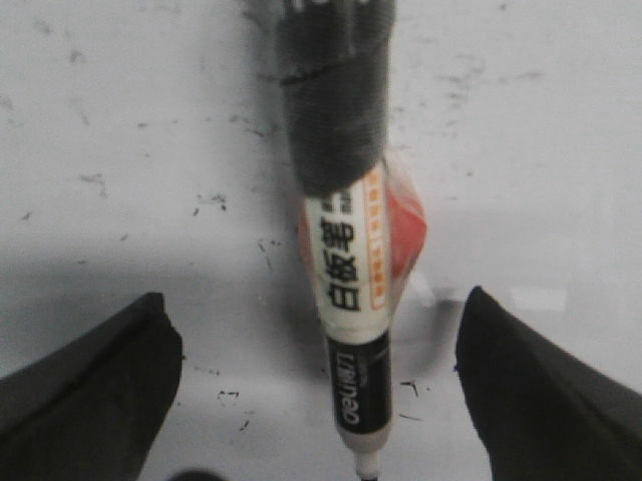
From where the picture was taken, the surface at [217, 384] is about 15 cm away.
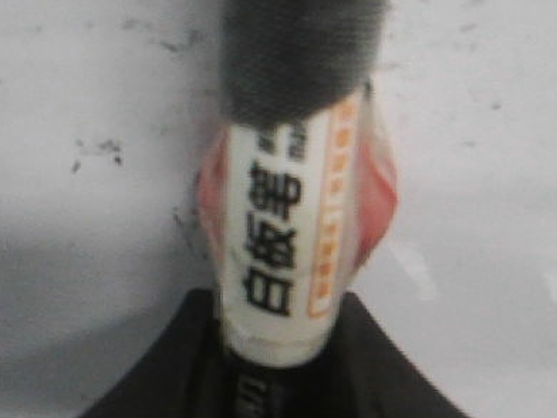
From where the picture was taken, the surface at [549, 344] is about 13 cm away.
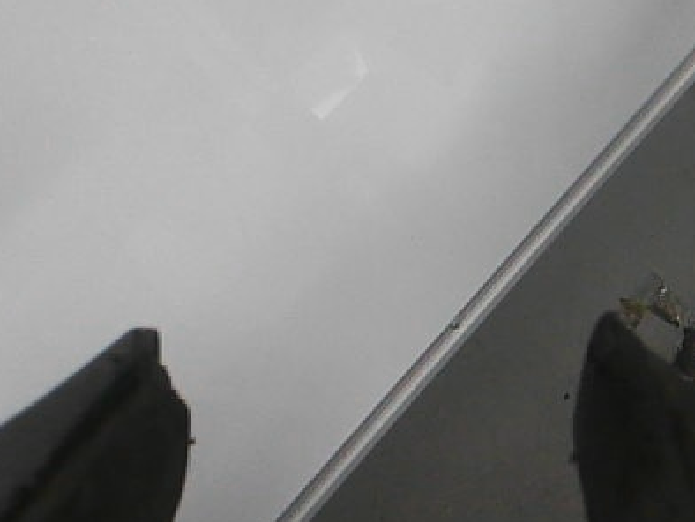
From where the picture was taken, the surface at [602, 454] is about 11 cm away.
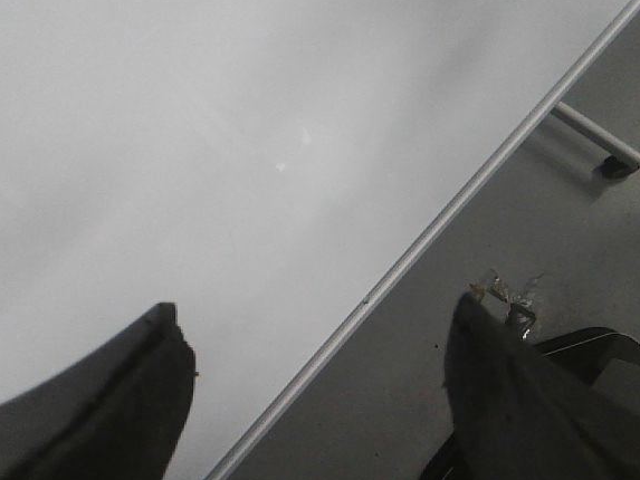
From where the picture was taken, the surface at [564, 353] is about 97 cm away.
